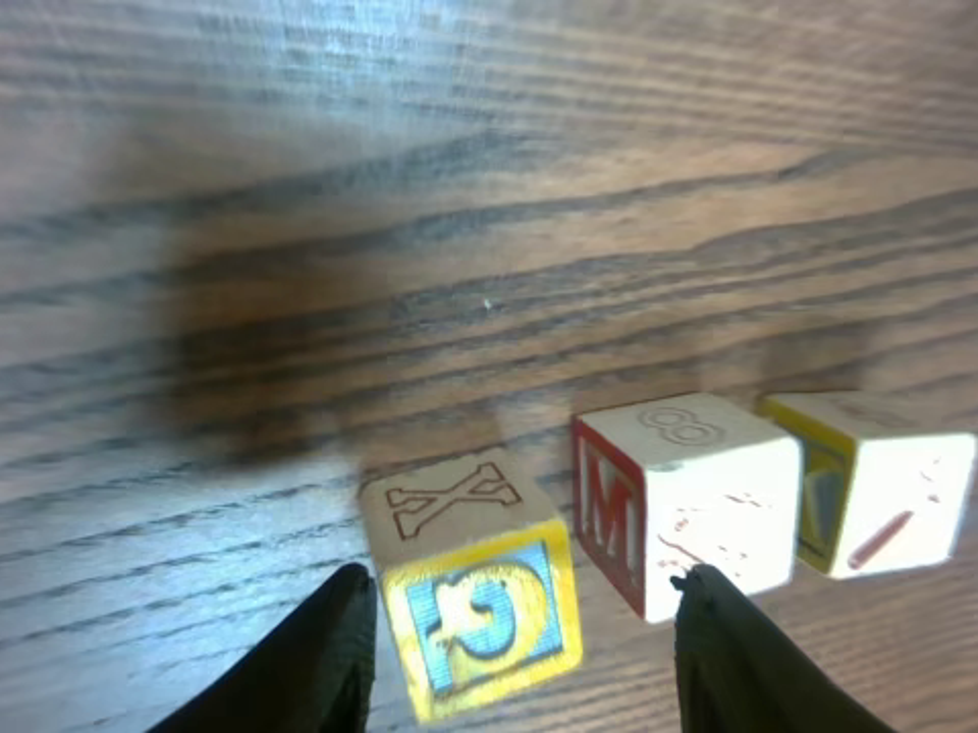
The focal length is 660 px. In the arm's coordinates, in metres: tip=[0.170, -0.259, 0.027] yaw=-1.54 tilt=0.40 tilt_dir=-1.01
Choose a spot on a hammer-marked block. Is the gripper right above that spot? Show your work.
Hammer-marked block: pixel (461, 518)
Where the gripper would land: (498, 576)
Gap right in the picture ≈ -0.004 m
Gap up in the picture ≈ 0.007 m
Picture right, in the arm's axes = (cos(yaw), sin(yaw)) = (cos(-1.54), sin(-1.54)) = (0.031, -1.000)
Picture up, in the arm's axes = (-sin(yaw), cos(yaw)) = (1.000, 0.031)
Move = gap right · picture right + gap up · picture up = -0.004 · (0.031, -1.000) + 0.007 · (1.000, 0.031) = (0.007, 0.004) m
Target = tip + move = (0.170, -0.259) + (0.007, 0.004) = (0.177, -0.255) m
Length of the move = √(0.007² + 0.004²) = 0.008 m
Lined up (within 0.02 m)? 0.008 < 0.02, so yes
